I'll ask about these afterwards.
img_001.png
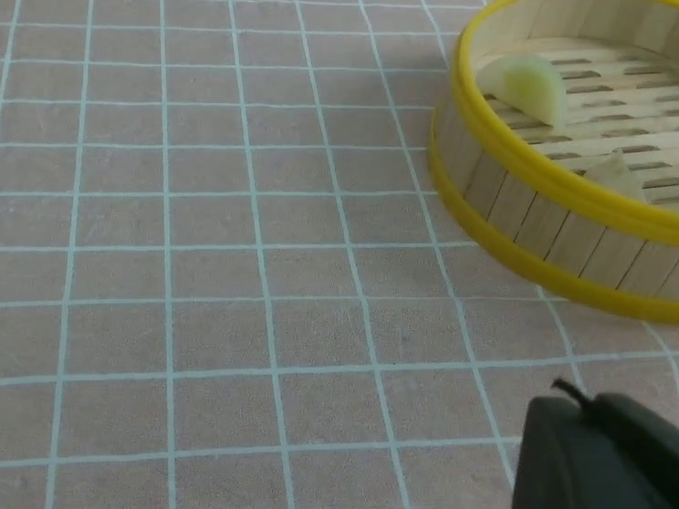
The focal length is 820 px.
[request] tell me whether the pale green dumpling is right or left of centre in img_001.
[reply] right
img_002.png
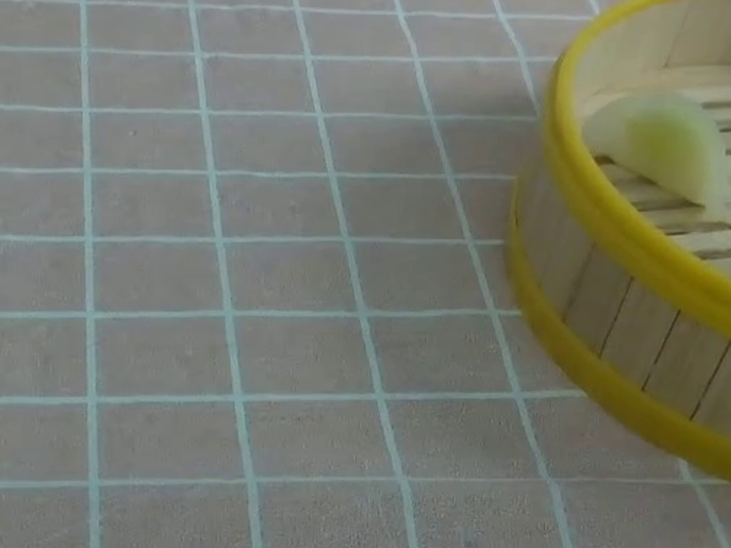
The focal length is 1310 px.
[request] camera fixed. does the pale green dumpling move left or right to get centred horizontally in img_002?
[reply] left
